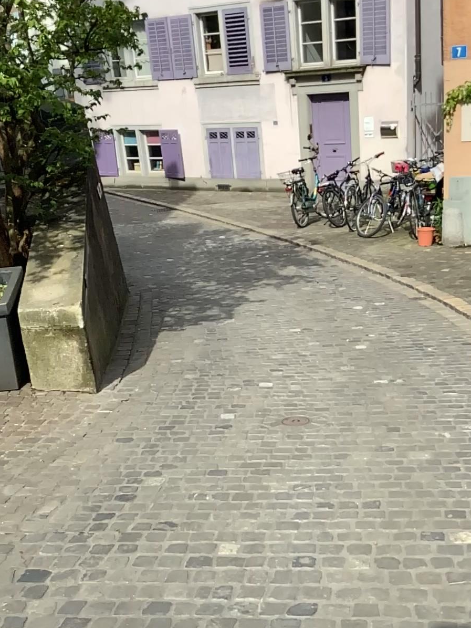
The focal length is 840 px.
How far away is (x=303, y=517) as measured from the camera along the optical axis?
344cm

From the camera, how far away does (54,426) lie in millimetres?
4809

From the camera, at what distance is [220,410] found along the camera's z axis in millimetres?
4927

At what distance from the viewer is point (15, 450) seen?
177 inches

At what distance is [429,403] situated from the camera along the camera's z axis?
481cm

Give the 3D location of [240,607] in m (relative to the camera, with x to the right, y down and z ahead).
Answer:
(0.01, 0.99, 2.78)

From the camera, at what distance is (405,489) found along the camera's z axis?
11.9ft

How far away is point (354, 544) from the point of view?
3.16m

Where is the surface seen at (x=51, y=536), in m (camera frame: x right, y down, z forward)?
(-0.76, 0.92, 3.42)

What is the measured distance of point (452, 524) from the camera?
3.24 metres

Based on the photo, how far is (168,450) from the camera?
4345mm
